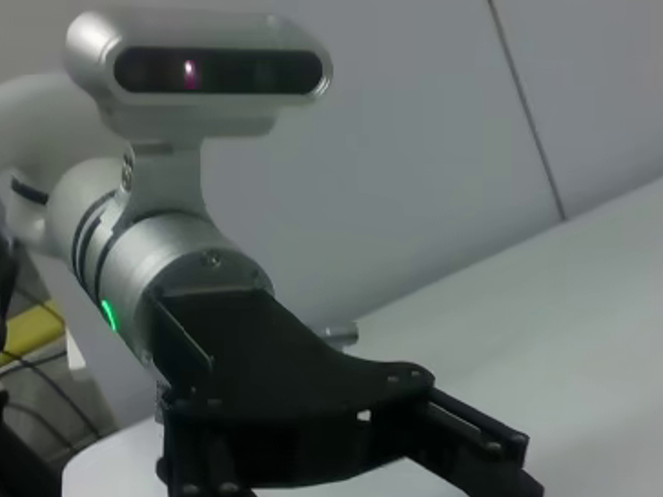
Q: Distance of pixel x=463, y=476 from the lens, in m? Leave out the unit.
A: 0.361
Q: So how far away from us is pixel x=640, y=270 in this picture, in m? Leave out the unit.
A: 0.732
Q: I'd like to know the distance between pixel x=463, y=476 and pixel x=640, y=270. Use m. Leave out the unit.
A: 0.408
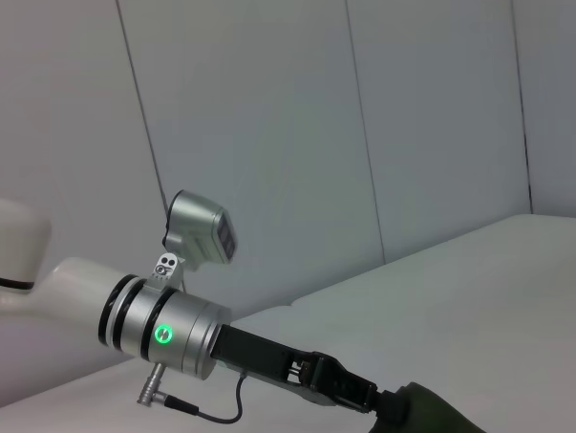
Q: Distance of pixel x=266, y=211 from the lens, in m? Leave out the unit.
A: 0.962
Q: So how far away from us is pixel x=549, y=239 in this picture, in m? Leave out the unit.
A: 1.015
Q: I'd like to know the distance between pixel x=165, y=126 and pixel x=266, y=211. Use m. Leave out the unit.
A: 0.216
